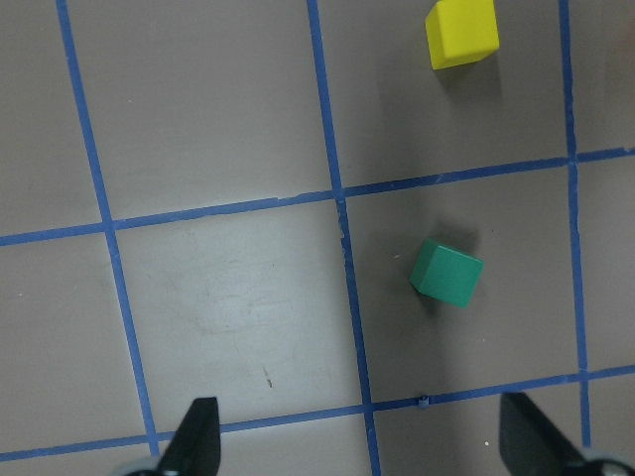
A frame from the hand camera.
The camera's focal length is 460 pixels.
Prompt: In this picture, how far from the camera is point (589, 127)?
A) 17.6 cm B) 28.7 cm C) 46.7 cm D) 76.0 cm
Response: C) 46.7 cm

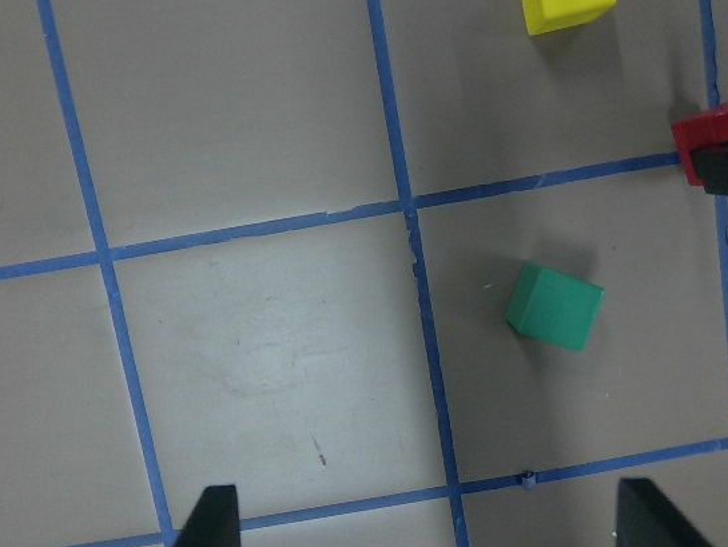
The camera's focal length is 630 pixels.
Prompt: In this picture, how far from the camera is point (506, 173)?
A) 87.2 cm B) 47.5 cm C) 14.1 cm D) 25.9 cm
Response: B) 47.5 cm

